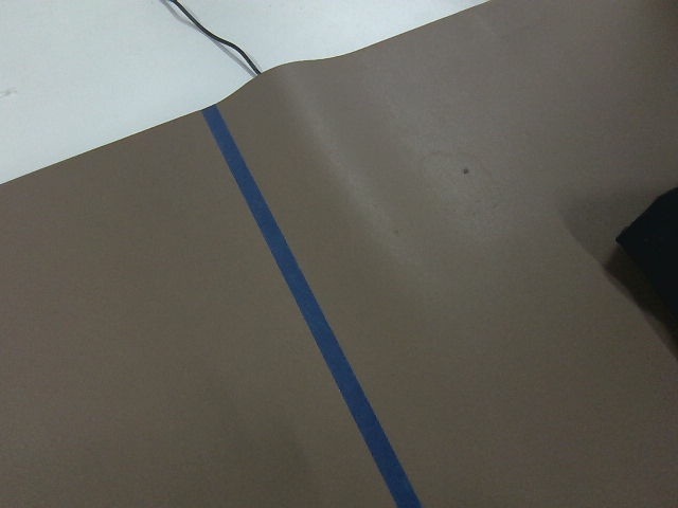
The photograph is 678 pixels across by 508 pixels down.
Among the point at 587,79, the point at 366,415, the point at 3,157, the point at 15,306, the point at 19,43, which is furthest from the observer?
the point at 19,43

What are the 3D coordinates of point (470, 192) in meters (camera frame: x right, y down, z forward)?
(0.077, -0.038, 0.289)

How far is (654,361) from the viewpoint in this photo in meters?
0.25

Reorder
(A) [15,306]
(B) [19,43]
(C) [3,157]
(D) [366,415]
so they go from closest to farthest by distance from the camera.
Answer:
1. (D) [366,415]
2. (A) [15,306]
3. (C) [3,157]
4. (B) [19,43]

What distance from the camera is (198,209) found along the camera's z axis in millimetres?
287

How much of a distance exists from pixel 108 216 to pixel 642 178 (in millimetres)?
313

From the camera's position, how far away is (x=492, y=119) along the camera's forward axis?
312mm

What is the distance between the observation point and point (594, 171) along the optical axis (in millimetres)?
293

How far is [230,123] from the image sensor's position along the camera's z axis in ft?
1.02

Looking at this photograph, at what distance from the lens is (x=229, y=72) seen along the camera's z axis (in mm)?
467

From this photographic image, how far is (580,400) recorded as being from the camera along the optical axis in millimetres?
239

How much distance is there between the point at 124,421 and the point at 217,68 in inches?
13.70

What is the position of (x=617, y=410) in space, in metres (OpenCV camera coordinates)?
(0.134, 0.074, 0.237)

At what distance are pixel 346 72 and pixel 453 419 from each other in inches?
8.94

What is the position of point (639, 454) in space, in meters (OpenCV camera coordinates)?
(0.140, 0.092, 0.229)

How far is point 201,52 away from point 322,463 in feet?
1.33

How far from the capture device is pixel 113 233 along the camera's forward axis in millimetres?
281

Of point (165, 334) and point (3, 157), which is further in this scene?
point (3, 157)

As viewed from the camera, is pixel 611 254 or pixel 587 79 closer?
pixel 611 254

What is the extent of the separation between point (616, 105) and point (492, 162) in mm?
95

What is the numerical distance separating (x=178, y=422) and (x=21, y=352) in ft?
0.30

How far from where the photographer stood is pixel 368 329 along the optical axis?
25.6cm

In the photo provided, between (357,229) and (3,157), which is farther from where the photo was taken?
(3,157)
